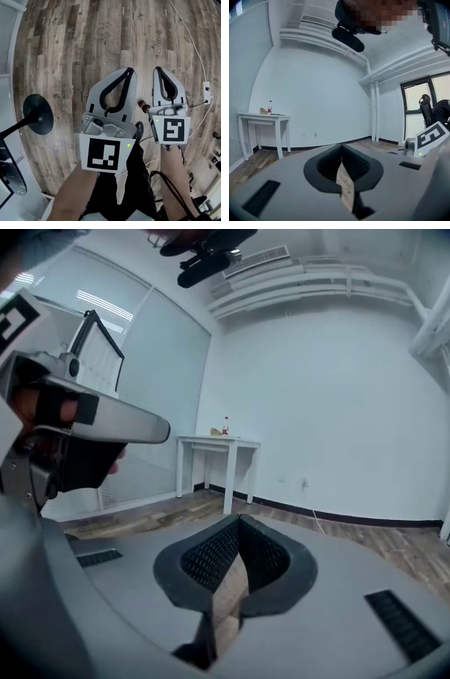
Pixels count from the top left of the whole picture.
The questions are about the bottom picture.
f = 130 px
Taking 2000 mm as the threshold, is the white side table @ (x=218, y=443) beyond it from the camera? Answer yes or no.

no

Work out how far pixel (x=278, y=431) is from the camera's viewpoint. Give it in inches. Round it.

57 in

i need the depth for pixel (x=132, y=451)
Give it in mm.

1156 mm

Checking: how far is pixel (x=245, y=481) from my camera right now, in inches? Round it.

66 in

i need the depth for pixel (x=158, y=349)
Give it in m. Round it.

1.14 m

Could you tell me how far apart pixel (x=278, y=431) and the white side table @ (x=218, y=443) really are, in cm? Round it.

74 cm

